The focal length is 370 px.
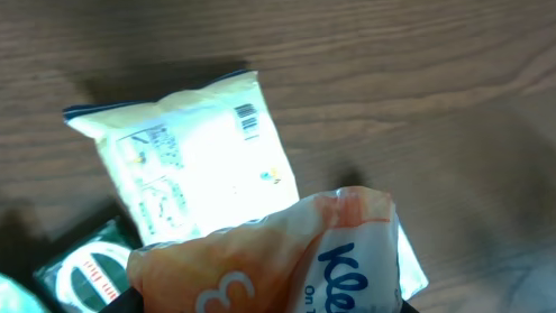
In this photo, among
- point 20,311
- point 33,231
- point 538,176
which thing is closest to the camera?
point 20,311

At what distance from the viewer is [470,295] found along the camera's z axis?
0.364 metres

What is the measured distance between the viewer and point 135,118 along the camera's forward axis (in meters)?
0.212

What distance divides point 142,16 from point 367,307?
266mm

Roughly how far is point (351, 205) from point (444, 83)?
32.4 centimetres

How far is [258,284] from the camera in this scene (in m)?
0.073

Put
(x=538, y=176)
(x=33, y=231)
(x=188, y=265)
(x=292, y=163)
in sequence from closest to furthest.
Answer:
(x=188, y=265) → (x=33, y=231) → (x=292, y=163) → (x=538, y=176)

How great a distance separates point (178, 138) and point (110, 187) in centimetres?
8.1

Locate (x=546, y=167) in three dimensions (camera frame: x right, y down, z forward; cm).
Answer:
(28.0, 1.2, 39.7)

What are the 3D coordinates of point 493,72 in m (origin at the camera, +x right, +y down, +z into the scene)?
(0.212, -0.083, 0.375)

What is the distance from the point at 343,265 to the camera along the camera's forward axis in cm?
7.0

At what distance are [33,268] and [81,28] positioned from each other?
0.174m

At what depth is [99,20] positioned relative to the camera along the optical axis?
25.7cm

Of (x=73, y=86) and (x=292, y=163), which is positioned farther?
(x=292, y=163)

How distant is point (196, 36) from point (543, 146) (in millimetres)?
367

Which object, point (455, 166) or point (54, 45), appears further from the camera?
point (455, 166)

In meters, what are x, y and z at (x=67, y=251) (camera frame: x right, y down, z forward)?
(-0.138, 0.063, 0.228)

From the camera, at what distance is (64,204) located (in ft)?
0.813

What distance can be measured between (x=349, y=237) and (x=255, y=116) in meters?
0.184

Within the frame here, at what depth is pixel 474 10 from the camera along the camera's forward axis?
0.367 meters

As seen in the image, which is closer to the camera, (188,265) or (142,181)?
(188,265)

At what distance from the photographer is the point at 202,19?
0.923ft

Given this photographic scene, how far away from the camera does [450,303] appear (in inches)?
14.05
